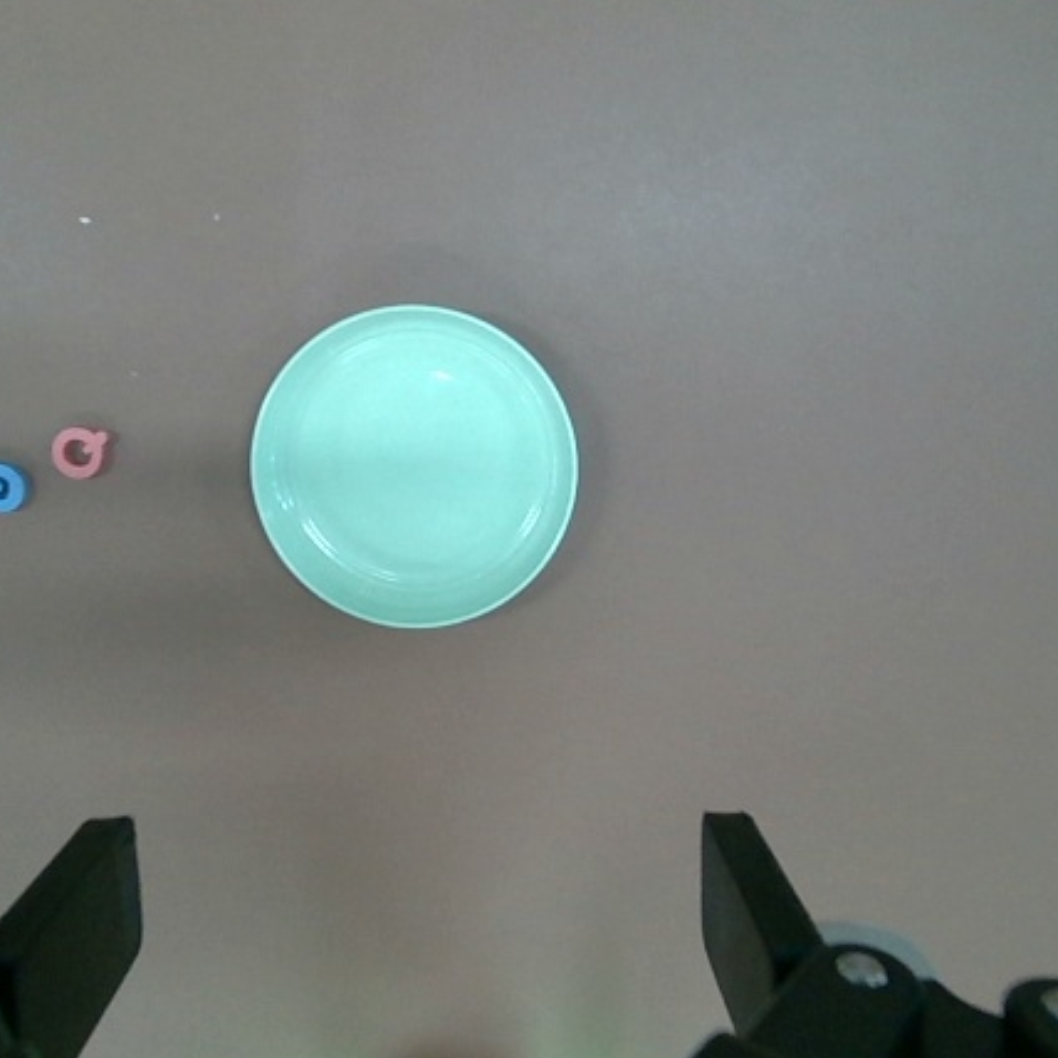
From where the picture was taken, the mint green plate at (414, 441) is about 59.7 centimetres away.
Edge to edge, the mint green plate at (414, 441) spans 19.6 centimetres.
